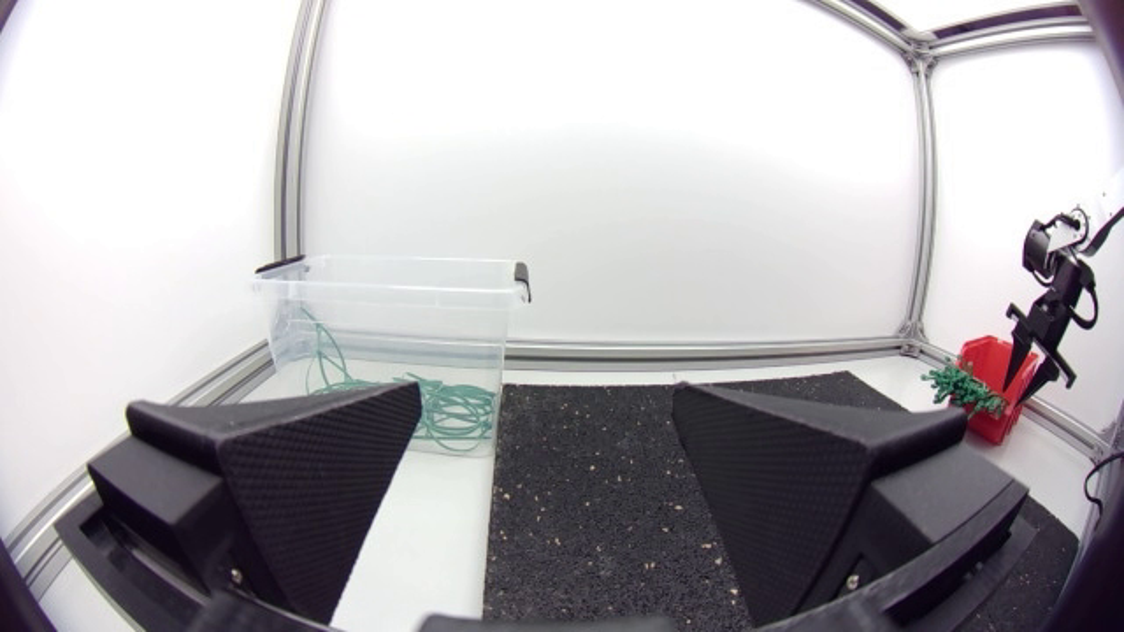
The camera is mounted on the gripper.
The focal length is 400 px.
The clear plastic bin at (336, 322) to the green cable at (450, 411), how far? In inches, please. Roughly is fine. The actual distance between the clear plastic bin at (336, 322) and the green cable at (450, 411) is close to 5 inches.
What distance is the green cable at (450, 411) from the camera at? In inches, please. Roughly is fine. The green cable at (450, 411) lies at roughly 14 inches from the camera.
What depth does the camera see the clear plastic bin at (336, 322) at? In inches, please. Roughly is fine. The clear plastic bin at (336, 322) appears at a camera distance of 13 inches.
